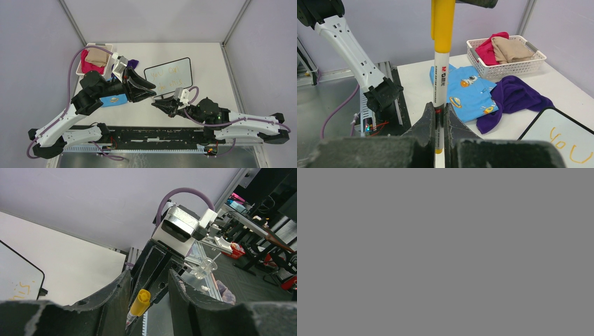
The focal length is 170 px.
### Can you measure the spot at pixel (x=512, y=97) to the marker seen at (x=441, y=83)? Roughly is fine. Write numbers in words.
Fifty-four centimetres.

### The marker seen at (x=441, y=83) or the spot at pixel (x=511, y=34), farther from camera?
The spot at pixel (x=511, y=34).

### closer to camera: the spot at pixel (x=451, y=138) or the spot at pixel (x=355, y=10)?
The spot at pixel (x=451, y=138).

